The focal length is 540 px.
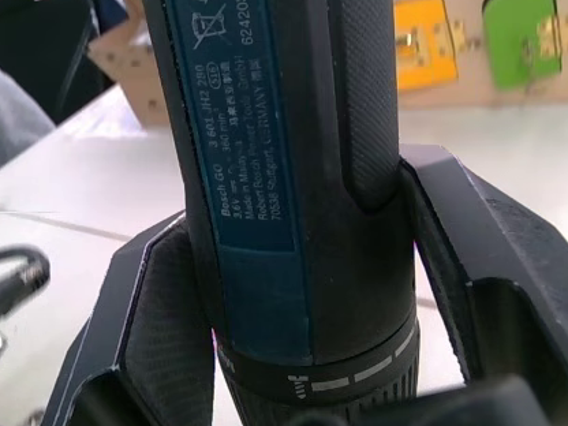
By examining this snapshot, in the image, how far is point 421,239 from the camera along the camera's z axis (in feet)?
0.252

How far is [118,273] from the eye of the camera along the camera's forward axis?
0.075 metres

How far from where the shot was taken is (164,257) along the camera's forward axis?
0.080 m

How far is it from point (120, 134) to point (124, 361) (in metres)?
0.545

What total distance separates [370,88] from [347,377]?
0.145ft

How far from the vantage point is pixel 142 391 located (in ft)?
0.210

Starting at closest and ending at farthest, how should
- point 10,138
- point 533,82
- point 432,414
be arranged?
point 432,414
point 533,82
point 10,138

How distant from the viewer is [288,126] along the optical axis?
0.217 ft

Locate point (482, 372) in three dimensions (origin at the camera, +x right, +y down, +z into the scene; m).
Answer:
(0.023, 0.018, 0.064)

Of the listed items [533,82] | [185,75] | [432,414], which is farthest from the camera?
[533,82]

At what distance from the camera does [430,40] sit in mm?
383

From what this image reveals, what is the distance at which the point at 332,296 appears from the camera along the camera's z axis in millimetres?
78

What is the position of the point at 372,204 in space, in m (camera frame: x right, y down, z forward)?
(0.012, -0.001, 0.076)

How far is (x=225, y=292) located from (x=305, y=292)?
1.2 cm

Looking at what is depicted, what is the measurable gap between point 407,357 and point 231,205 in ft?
0.141

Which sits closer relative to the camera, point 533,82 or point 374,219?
point 374,219

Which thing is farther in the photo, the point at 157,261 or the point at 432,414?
the point at 157,261

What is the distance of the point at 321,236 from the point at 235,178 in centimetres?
1.4

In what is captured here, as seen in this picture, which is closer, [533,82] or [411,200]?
[411,200]

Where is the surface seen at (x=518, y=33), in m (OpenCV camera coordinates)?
(0.155, -0.119, 0.350)

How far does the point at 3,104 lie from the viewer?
2.707 ft

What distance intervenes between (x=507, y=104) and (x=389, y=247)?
36.1 cm

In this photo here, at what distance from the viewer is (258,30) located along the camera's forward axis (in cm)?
6.2
